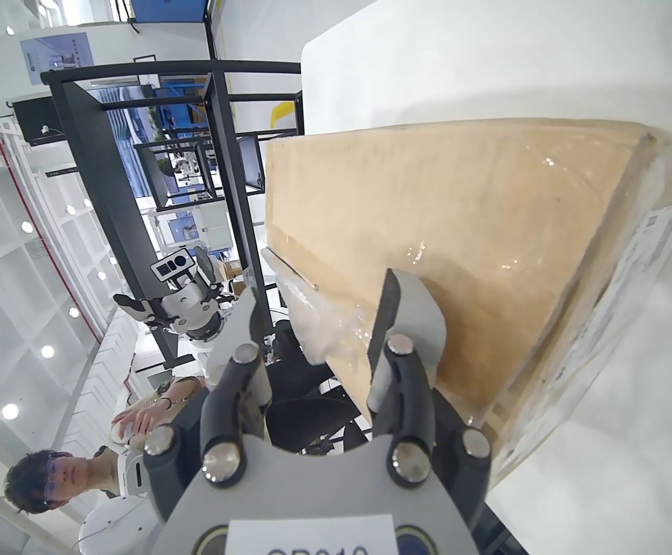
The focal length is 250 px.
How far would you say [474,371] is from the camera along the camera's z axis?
0.303 ft

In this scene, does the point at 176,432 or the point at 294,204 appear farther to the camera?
the point at 294,204

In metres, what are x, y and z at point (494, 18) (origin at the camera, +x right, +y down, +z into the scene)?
(0.138, -0.210, 0.187)

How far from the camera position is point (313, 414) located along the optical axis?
881 millimetres

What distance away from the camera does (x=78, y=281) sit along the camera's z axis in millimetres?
3871

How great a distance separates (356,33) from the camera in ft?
1.125

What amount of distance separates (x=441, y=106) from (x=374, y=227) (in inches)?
8.55

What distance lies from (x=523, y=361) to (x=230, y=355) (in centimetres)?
9.3

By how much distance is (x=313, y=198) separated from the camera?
18.7 centimetres

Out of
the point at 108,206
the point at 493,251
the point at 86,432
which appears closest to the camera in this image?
the point at 493,251

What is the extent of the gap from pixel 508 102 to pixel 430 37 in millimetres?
122

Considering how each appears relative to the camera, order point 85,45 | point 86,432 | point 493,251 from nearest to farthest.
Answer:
point 493,251
point 85,45
point 86,432

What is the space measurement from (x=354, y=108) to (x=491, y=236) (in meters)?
0.402

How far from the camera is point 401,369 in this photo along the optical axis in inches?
2.93

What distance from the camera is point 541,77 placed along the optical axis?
0.172 metres

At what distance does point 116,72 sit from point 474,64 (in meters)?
0.637

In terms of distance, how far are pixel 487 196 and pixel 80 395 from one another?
4.989 meters

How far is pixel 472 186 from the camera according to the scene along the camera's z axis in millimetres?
84

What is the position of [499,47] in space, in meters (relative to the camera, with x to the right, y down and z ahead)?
(0.142, -0.186, 0.191)

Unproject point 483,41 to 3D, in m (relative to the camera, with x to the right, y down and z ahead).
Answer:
(0.135, -0.200, 0.201)

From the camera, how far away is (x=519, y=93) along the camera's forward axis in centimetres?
18.9

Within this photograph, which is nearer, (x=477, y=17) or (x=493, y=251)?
(x=493, y=251)

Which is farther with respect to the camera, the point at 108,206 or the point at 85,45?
the point at 85,45
